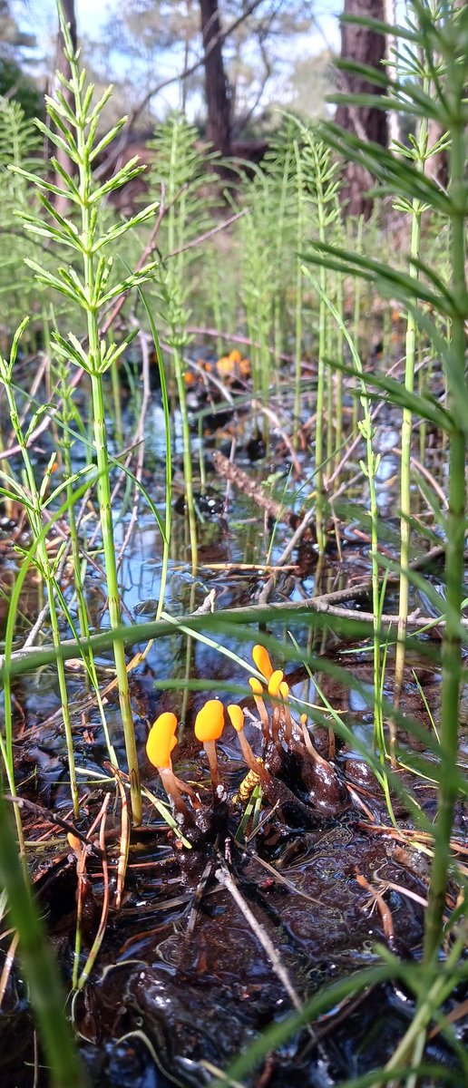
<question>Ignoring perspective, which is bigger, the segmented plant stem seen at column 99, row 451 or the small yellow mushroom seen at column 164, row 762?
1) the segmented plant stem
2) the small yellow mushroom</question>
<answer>1)</answer>
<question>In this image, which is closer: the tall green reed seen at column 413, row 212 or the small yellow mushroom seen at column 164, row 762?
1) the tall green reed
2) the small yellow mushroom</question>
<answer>2)</answer>
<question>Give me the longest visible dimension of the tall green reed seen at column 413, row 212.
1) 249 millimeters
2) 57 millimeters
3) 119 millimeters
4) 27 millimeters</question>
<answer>1)</answer>
